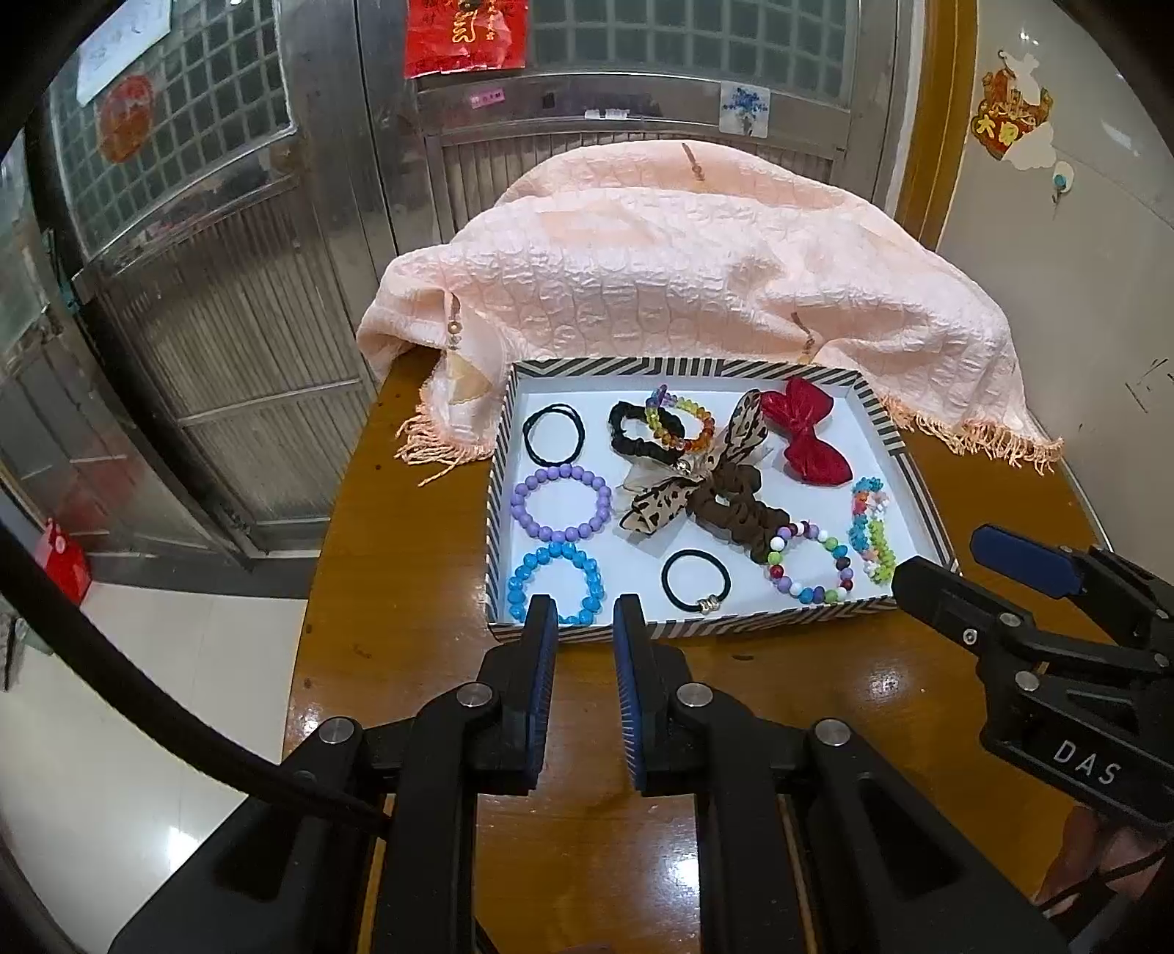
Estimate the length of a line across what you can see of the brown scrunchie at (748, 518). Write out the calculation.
True size ~ 6.2 cm
Edges: (705, 479), (777, 530)
Apparent size = sqrt((777 - 705)**2 + (530 - 479)**2) = 88 px
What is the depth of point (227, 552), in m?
1.091
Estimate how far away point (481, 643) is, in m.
0.263
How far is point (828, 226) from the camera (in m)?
0.397
